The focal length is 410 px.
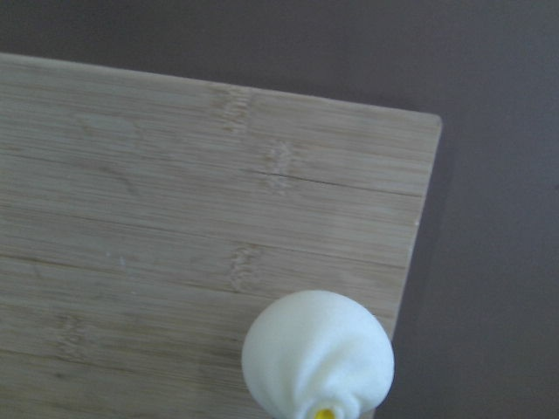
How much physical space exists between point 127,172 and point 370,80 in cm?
11.3

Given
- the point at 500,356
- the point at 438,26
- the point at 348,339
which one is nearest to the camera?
the point at 348,339

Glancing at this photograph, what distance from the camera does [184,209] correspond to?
0.593 feet

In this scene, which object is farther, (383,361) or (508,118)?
(508,118)

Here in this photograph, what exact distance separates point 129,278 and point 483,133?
17.1cm

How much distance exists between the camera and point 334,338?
14.1 centimetres

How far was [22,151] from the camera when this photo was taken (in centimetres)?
17.9

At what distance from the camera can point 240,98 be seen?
0.174 metres

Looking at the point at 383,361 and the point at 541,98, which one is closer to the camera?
the point at 383,361

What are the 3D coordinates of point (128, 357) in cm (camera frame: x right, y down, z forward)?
(-7.1, 6.9, 19.1)

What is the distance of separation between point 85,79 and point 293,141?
0.305ft

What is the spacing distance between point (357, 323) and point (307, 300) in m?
0.021

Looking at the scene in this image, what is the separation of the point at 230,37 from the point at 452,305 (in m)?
0.157

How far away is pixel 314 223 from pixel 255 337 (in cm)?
5.5

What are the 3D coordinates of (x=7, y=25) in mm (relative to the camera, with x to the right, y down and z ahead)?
(-119, -81, 176)

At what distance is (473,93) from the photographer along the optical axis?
176 mm

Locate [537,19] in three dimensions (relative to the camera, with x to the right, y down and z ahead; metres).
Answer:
(0.109, -0.082, 0.171)

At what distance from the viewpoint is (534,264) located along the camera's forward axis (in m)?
0.186

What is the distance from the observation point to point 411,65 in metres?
0.175

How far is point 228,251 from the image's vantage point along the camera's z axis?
0.183m

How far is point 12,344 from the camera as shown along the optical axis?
0.628 feet

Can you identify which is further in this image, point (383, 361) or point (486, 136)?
point (486, 136)

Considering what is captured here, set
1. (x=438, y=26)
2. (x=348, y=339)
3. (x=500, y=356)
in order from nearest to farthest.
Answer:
(x=348, y=339) < (x=438, y=26) < (x=500, y=356)
